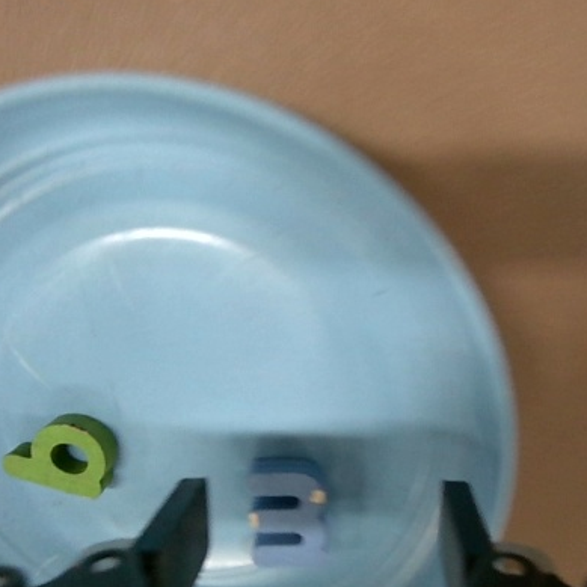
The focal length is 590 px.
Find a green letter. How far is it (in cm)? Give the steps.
Position in the image: (62, 454)
Endpoints: (31, 440), (113, 466)
Span in the image = √((113 − 31)² + (466 − 440)²) = 86 px
True span ≈ 2.6 cm
Distance from the camera = focal length × true span ÷ span in the image = 590 × 2.6 ÷ 86 = 17.8 cm
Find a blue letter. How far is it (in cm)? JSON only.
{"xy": [287, 509], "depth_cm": 17.8}
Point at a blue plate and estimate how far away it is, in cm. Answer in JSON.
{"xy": [370, 240], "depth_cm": 15.8}
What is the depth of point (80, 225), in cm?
16.6
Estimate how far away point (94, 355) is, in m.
0.177
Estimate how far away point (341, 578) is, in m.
0.192
